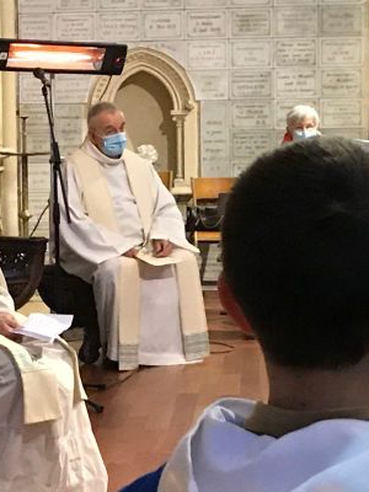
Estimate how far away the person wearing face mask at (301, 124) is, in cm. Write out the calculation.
Edges: (301, 104), (301, 139)
Actual size ≈ 22.8 cm
Apparent size = 139 - 104 = 35 px
Focal length ≈ 1220 px
Depth = focal length * actual size / apparent size = 1220 * 22.8 / 35 = 794.7 cm
